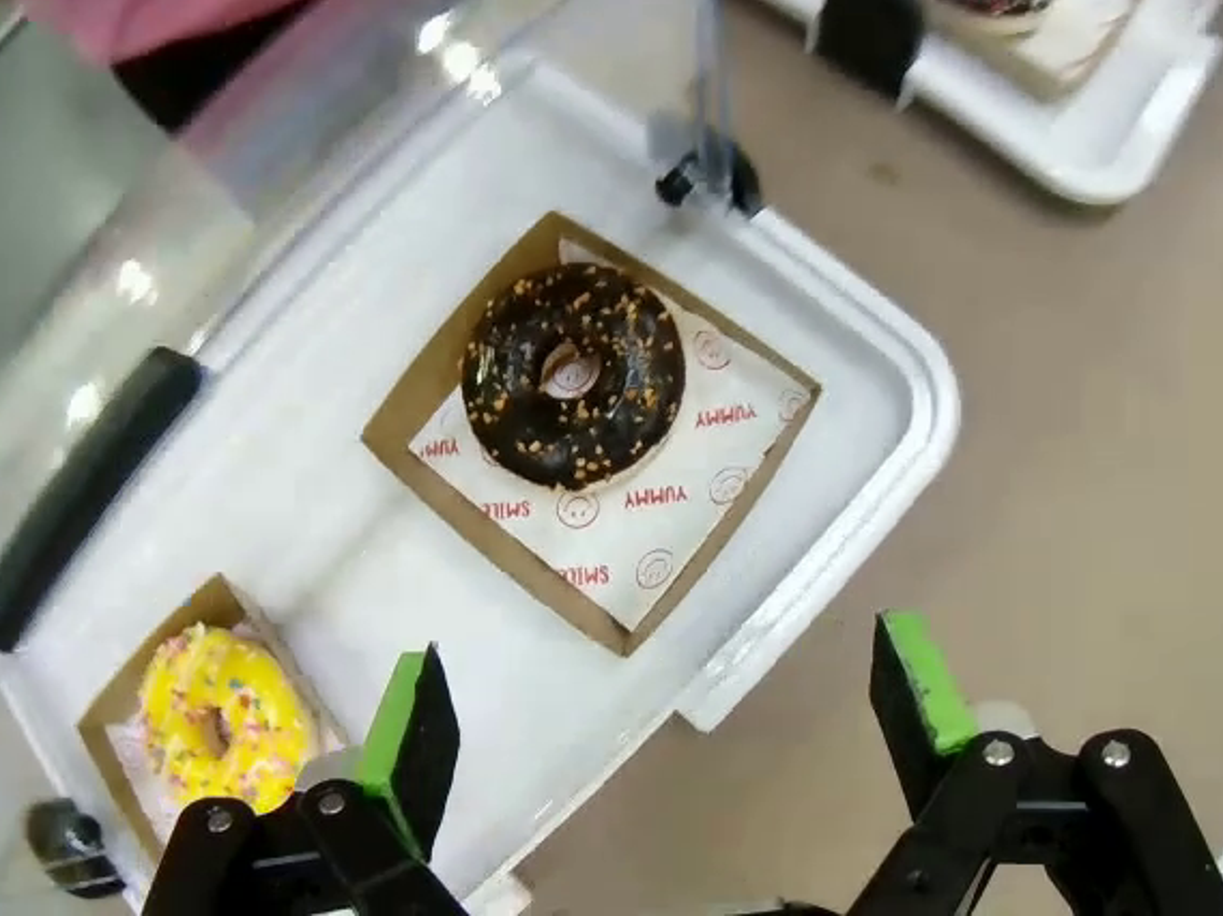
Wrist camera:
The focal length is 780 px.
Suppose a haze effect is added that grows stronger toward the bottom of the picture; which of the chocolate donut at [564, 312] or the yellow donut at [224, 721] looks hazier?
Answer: The yellow donut
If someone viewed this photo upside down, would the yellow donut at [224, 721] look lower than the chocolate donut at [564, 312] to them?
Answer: No
